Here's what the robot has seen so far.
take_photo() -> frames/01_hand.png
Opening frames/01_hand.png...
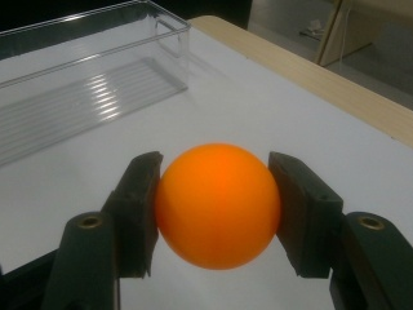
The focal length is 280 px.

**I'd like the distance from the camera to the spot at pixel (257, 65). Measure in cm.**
Its depth is about 37.8 centimeters.

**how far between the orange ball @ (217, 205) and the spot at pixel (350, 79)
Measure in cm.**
Around 180.9 centimeters, point to point.

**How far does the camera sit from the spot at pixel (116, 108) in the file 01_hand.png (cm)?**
Maybe 29.8 centimeters.

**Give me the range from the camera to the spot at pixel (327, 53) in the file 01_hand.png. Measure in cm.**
About 165.2 centimeters from the camera.

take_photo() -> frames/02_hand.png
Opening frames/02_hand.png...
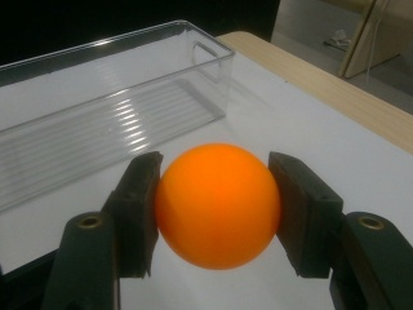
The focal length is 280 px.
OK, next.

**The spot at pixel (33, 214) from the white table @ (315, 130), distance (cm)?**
It comes to 28.0 centimeters.

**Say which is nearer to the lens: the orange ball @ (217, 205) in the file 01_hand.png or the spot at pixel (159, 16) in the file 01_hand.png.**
The orange ball @ (217, 205) in the file 01_hand.png sits closer.

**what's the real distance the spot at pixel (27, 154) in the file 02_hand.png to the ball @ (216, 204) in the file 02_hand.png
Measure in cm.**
19.0 centimeters or so.

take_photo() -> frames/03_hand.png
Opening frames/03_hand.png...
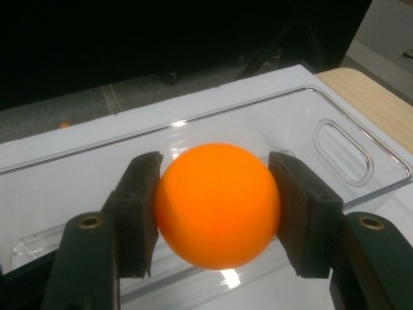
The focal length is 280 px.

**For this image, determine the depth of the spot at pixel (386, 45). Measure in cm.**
The camera is 184.4 centimeters from the spot at pixel (386, 45).

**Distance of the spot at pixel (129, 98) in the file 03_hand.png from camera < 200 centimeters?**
Yes

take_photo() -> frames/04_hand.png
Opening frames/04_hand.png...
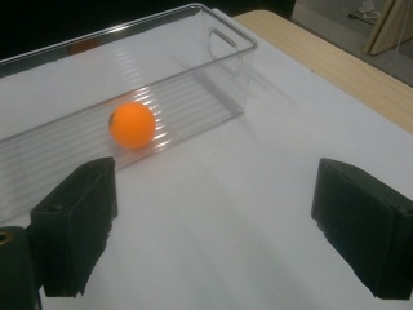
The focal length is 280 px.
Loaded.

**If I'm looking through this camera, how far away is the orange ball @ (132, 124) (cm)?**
22.0 centimeters, roughly.

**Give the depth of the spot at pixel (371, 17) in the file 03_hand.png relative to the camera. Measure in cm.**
Looks like 211.6 centimeters.

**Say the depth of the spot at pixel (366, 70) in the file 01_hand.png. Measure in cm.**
169.9 centimeters or so.

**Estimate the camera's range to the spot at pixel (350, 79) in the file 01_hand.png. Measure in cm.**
I'd estimate 163.3 centimeters.

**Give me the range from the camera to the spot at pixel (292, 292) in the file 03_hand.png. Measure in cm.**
The camera is 19.3 centimeters from the spot at pixel (292, 292) in the file 03_hand.png.

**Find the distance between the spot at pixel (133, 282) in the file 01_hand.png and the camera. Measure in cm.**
Around 18.1 centimeters.

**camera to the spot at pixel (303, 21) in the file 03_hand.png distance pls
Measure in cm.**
It's roughly 123.8 centimeters from the lens.

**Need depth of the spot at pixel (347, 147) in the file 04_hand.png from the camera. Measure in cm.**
The spot at pixel (347, 147) in the file 04_hand.png sits about 26.1 centimeters away.

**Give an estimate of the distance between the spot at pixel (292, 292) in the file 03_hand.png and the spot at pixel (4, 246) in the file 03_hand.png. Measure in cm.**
I'd say 20.3 centimeters.

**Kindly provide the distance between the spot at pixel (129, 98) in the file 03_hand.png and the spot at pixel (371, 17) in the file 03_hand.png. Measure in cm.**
191.1 centimeters or so.

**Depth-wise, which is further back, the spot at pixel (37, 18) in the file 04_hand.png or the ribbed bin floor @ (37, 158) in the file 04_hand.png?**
the spot at pixel (37, 18) in the file 04_hand.png

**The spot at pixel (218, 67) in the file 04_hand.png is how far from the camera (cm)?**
About 21.9 centimeters.

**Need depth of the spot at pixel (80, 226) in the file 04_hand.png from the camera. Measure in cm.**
Approximately 6.7 centimeters.

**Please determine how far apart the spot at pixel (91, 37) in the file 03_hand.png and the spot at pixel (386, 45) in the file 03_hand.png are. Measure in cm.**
Estimated: 179.4 centimeters.

